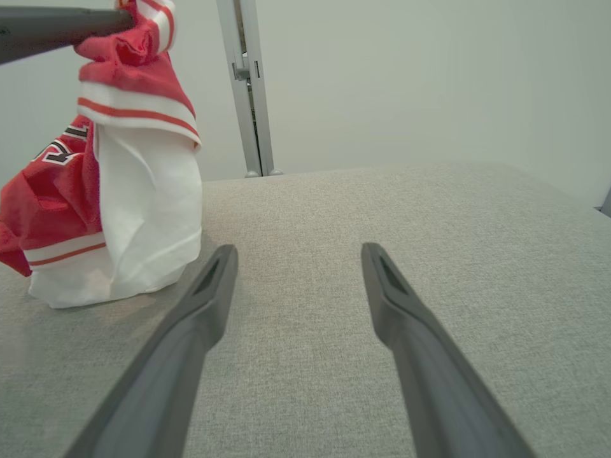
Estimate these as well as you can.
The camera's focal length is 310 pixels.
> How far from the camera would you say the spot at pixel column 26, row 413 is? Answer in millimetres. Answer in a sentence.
The depth of the spot at pixel column 26, row 413 is 190 millimetres.
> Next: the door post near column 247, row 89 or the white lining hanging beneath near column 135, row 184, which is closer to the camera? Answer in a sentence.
From the camera's viewpoint, the closer of the door post near column 247, row 89 and the white lining hanging beneath near column 135, row 184 is the white lining hanging beneath.
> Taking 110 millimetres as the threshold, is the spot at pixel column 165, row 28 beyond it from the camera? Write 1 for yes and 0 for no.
1
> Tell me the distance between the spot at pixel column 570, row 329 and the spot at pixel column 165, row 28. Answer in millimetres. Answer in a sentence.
Measured in 3D, the distance from the spot at pixel column 570, row 329 to the spot at pixel column 165, row 28 is 331 millimetres.
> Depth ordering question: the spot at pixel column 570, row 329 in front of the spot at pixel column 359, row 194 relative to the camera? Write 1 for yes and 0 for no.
1
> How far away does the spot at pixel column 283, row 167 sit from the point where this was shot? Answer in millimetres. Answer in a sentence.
The camera is separated from the spot at pixel column 283, row 167 by 851 millimetres.
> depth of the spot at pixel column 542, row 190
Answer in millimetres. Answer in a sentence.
The spot at pixel column 542, row 190 sits 422 millimetres from the camera.
